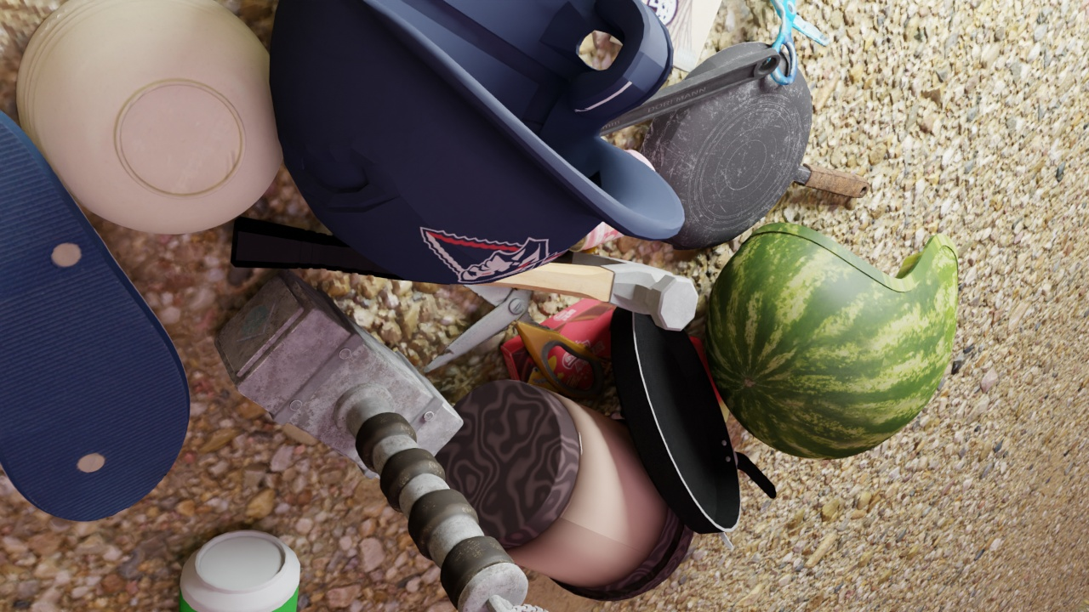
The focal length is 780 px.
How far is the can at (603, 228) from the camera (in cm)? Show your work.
Edge pixels: (640, 152), (584, 251)
Actual span ≈ 9.3 cm
Span in the image = √((640 − 584)² + (251 − 152)²) = 114 px
Depth = focal length × actual span ÷ span in the image = 780 × 9.3 ÷ 114 = 63.6 cm
